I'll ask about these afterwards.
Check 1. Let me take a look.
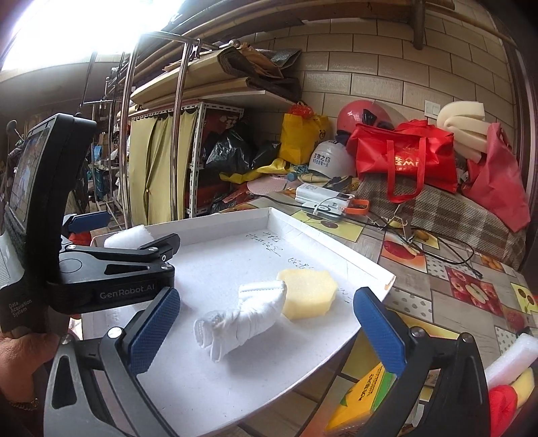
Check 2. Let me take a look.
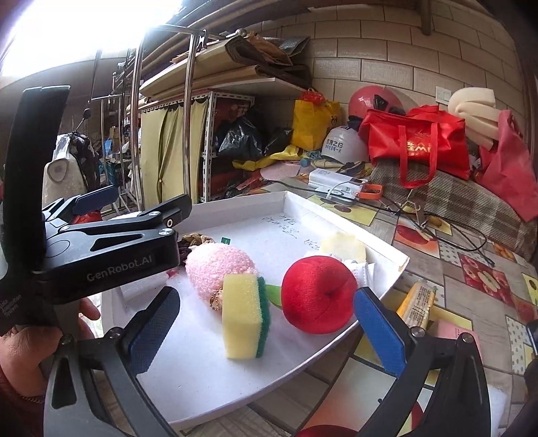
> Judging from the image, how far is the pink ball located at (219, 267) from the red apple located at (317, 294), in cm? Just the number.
8
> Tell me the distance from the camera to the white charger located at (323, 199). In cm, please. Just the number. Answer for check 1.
50
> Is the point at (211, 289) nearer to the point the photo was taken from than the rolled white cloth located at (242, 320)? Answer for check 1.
nope
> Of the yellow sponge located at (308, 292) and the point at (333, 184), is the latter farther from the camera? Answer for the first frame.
yep
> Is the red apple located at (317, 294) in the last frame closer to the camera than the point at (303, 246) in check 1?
yep
